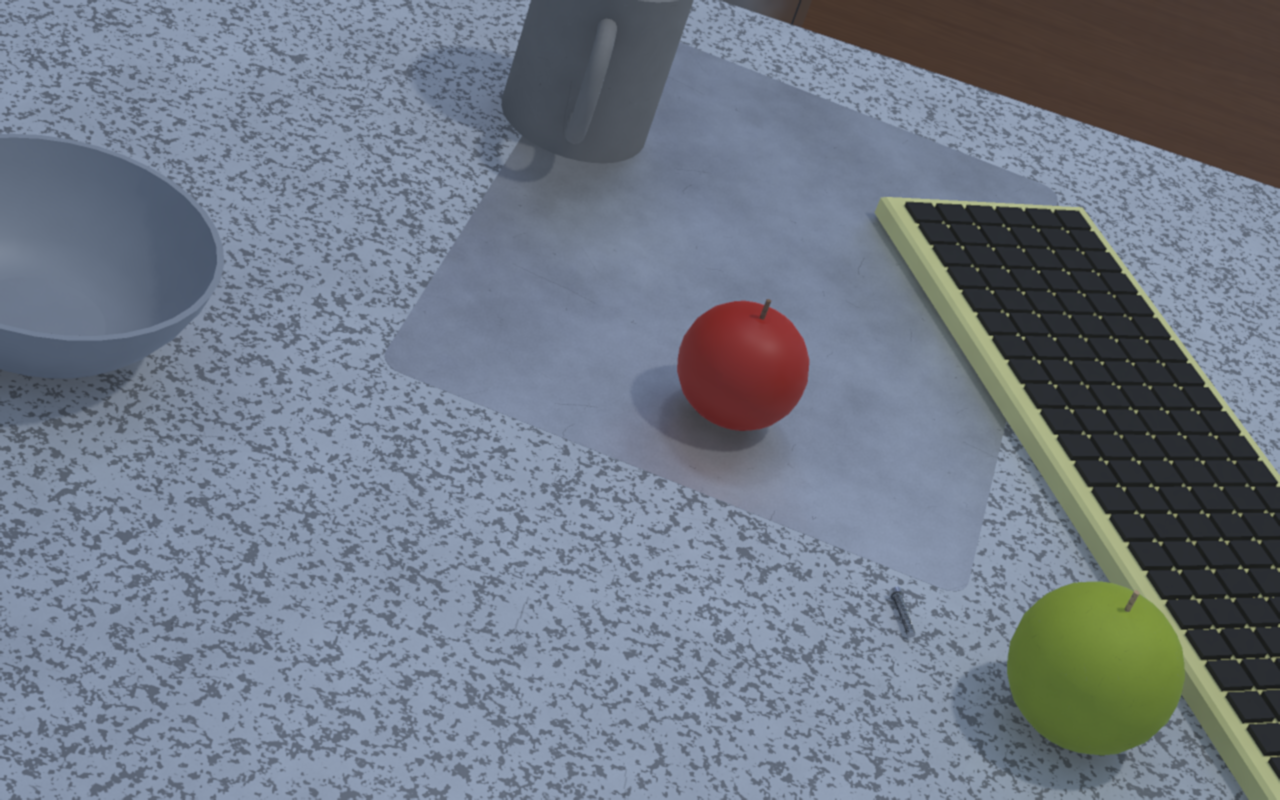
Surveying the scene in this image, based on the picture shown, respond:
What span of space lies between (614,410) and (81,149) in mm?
265

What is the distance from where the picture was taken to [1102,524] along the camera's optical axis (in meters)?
1.167

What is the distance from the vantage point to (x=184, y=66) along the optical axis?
1275mm

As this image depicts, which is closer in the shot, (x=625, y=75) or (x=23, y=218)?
(x=23, y=218)

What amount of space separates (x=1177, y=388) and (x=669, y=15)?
0.319m

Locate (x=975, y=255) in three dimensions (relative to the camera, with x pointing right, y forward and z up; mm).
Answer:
(176, 1319, 76)

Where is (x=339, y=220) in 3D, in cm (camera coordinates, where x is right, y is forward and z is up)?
(-14.5, 120.8, 8.6)

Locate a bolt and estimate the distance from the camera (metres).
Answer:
[902,610], 1.092 metres

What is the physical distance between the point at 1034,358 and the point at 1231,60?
2309 millimetres

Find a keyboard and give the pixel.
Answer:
[1122, 442]

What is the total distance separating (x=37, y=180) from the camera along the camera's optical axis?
1.108 metres

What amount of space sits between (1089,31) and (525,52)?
2211 millimetres

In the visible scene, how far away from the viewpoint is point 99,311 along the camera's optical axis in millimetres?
1095

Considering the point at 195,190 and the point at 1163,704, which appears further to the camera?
the point at 195,190

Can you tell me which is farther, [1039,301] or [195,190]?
[1039,301]

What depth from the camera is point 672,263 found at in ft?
4.140

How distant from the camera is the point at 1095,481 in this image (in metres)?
1.188

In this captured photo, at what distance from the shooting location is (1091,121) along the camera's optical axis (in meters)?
3.180

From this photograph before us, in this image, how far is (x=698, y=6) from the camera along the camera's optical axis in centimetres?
148.6
